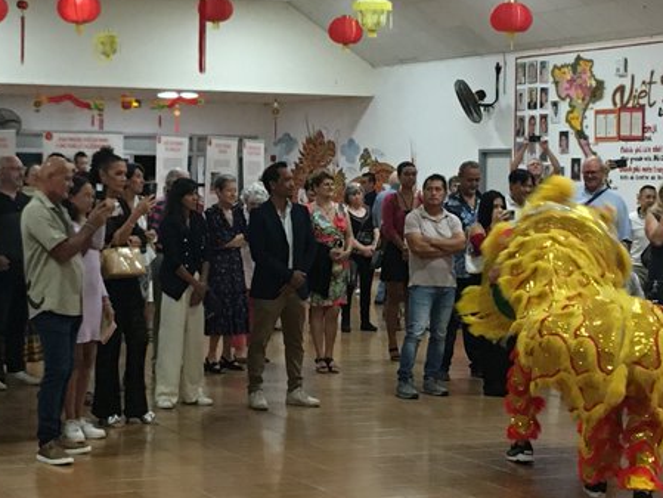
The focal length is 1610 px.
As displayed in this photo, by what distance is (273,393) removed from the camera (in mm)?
10123

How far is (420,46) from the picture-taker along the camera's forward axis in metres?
21.0

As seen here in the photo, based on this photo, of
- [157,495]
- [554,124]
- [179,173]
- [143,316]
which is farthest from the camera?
[554,124]

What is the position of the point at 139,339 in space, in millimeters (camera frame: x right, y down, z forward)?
(-1004, 472, 8476)

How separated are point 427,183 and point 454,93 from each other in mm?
11159

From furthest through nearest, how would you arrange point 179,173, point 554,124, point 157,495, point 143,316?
point 554,124 > point 179,173 > point 143,316 > point 157,495

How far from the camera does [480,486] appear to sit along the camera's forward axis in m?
7.13

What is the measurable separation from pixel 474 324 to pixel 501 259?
54 centimetres

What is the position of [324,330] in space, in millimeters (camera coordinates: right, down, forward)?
(-51, 575, 11431)

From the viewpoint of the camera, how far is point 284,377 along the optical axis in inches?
433

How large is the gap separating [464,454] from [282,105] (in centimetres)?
1669

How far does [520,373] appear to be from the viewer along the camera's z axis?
7.10 metres

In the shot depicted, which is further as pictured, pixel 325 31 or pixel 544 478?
pixel 325 31

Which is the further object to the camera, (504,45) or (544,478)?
(504,45)

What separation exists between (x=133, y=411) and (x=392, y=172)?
35.1 feet

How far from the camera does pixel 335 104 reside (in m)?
23.3

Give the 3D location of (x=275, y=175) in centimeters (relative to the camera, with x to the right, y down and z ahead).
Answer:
(-32, -42, 915)

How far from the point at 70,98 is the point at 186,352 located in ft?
42.8

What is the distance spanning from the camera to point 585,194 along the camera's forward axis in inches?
398

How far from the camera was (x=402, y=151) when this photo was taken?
21929mm

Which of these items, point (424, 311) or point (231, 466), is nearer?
point (231, 466)

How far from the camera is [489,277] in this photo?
7706 millimetres

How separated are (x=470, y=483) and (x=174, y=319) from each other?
8.22 ft
